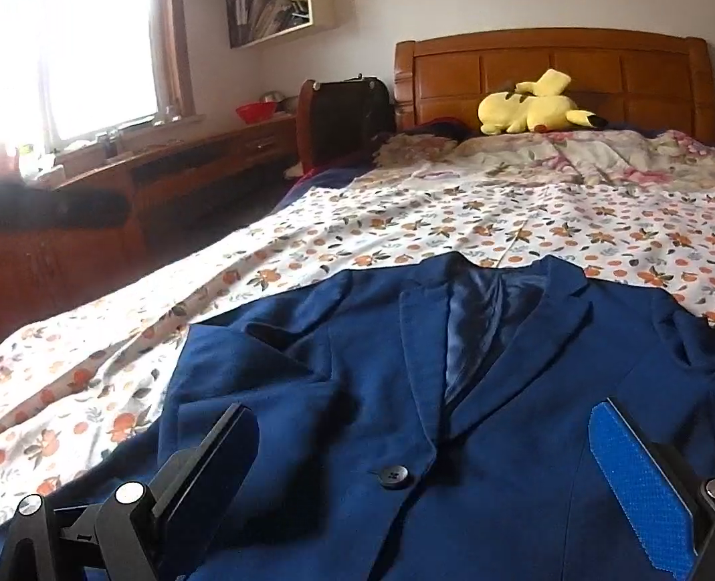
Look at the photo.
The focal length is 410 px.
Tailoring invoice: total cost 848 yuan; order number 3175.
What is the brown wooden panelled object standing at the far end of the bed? A headboard
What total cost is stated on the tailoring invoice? The total cost stated on the tailoring invoice is 848 yuan.
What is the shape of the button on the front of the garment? Round
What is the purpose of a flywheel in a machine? A flywheel stores rotational energy and helps to keep the speed of a machine steady.
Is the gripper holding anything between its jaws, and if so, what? The gripper does not appear to be holding anything, as its jaws are open above the blue garment.
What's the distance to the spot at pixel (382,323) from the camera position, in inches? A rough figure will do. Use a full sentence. The photo places the spot at pixel (382,323) at a depth of 18 in.
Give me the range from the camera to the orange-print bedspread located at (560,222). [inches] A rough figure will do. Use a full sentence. Along the camera's viewing axis, the orange-print bedspread located at (560,222) is 26 in out.
